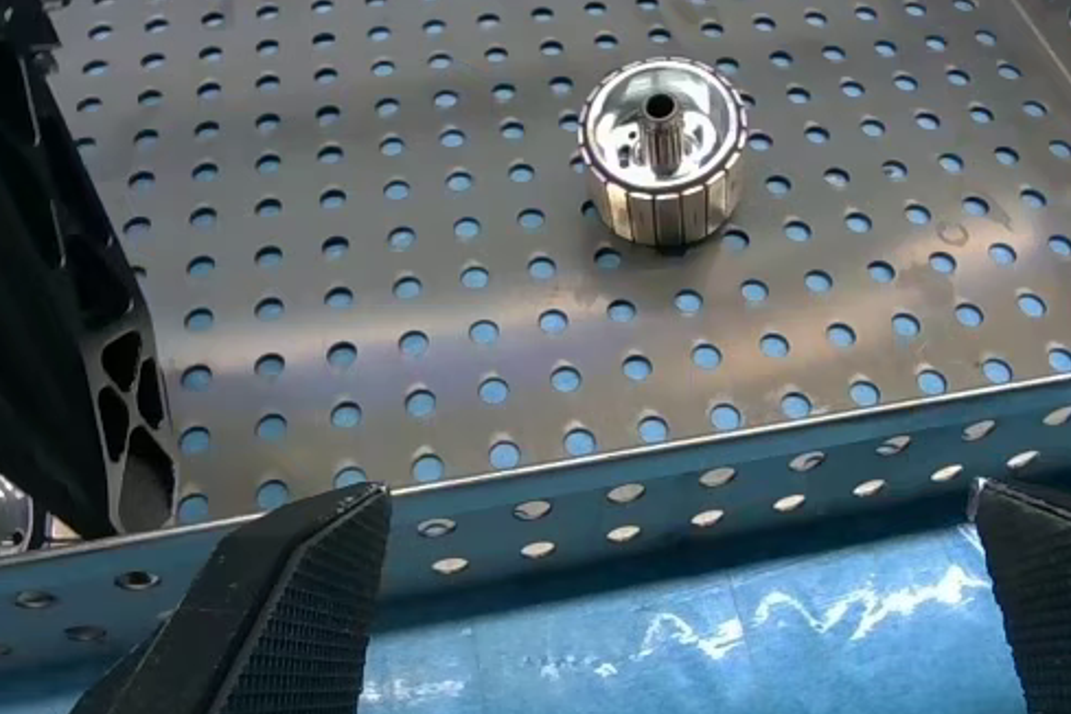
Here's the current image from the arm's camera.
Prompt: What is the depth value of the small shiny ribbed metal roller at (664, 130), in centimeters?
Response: 18.6

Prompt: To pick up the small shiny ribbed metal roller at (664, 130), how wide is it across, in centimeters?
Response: 3.6

